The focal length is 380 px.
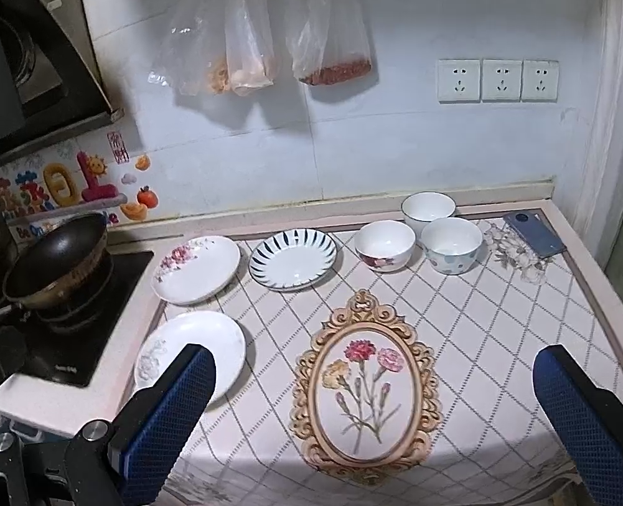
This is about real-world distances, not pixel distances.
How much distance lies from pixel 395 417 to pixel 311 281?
30.8 centimetres

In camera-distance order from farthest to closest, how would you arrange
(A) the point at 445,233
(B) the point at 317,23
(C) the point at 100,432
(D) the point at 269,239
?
(D) the point at 269,239 > (A) the point at 445,233 > (B) the point at 317,23 > (C) the point at 100,432

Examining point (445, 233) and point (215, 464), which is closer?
point (215, 464)

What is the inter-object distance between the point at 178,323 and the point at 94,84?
0.490 meters

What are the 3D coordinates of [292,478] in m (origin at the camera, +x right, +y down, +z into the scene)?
(-0.040, 0.324, 0.486)

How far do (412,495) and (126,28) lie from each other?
1.008 m

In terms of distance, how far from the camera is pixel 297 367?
0.583 meters

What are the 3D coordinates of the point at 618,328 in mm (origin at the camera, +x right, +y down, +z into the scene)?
(500, 136, 476)

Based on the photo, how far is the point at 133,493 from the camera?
70 mm

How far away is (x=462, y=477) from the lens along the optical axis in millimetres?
468

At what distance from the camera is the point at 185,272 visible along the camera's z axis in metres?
0.822

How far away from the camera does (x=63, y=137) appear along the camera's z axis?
2.287 feet

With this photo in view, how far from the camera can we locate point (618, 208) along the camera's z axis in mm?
606

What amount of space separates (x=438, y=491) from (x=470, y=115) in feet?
2.325

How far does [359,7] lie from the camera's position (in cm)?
56.4

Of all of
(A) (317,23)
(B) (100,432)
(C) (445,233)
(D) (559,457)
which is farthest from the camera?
(C) (445,233)

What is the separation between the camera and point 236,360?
2.015ft

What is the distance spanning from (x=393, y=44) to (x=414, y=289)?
0.455 m

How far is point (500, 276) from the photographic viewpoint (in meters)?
0.639

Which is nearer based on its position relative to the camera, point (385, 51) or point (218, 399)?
point (218, 399)

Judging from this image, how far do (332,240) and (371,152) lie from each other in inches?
7.97

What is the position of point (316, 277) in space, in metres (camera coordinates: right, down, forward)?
(0.009, 0.045, 0.716)

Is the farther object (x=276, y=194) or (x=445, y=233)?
(x=276, y=194)
